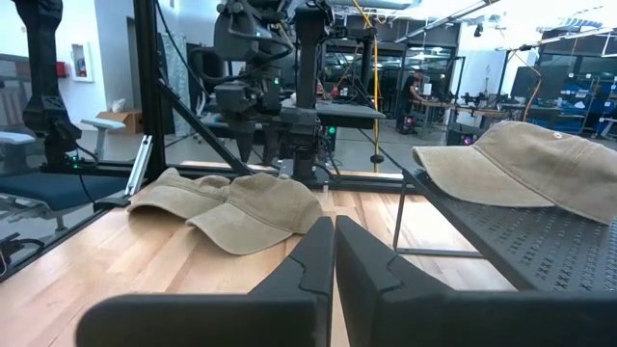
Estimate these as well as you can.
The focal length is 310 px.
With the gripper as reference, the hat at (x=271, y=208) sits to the left.
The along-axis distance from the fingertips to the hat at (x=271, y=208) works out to 38.8 centimeters.
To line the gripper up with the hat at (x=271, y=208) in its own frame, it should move 7.5 centimeters left and 18.8 centimeters down.
